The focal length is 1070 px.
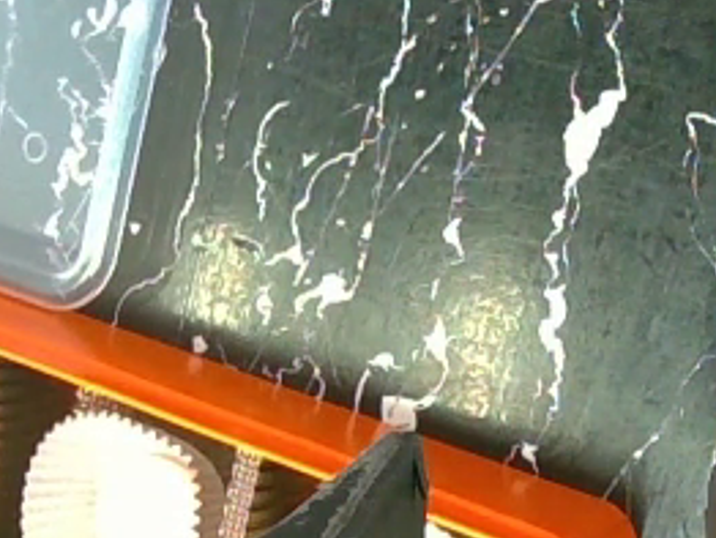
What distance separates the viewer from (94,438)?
0.362 metres

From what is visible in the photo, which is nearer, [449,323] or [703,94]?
[703,94]

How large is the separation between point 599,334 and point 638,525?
58 mm

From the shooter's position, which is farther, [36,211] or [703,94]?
[36,211]

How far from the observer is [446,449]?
1.074 feet

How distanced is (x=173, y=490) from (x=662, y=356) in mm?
158

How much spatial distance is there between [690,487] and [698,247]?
7.0cm

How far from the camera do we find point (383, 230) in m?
0.349

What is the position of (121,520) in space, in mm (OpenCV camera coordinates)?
(-74, 80, 355)

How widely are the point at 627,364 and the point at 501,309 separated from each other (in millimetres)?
43

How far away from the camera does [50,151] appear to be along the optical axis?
1.371 ft

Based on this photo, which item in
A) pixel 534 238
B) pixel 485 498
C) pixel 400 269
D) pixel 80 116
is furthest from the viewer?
pixel 80 116

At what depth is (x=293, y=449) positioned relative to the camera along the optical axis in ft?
0.997

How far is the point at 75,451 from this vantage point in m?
0.366

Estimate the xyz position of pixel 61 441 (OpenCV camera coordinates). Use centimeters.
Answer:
(-9.4, 5.7, 36.9)

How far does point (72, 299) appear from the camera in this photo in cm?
40.3

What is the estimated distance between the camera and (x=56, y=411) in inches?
15.38

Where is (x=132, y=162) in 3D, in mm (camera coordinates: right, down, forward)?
(-77, -36, 399)

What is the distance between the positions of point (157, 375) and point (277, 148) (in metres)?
0.085

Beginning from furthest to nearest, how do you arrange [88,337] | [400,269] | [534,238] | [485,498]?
[88,337]
[400,269]
[534,238]
[485,498]

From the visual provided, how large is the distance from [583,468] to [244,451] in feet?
0.325

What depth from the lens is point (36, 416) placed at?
1.263 ft

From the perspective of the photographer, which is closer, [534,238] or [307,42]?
[534,238]
